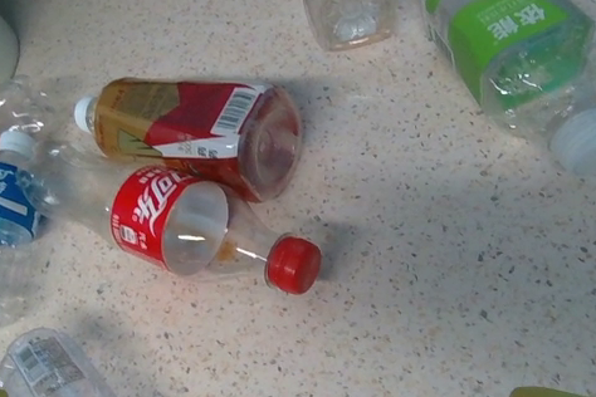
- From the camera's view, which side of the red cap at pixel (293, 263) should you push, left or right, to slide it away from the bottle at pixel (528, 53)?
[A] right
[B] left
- A
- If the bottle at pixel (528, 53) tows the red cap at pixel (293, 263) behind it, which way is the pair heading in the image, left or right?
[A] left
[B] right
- B
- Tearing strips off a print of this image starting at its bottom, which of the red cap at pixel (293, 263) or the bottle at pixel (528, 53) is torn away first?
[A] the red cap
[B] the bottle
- A
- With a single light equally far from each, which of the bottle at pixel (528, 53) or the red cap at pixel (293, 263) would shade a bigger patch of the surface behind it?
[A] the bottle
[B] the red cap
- A
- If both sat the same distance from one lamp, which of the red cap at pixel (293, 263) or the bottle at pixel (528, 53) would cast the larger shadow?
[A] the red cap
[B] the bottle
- B
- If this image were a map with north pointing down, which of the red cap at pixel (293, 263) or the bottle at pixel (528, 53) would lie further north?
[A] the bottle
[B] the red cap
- B
